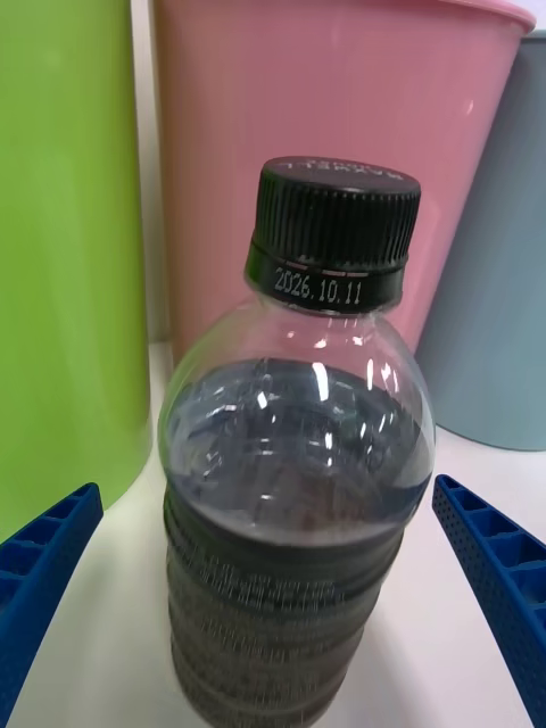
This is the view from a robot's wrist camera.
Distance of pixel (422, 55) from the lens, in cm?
14.0 cm
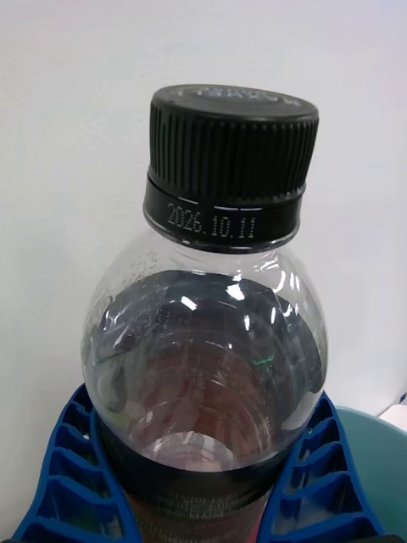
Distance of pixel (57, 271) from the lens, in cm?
18.6 cm
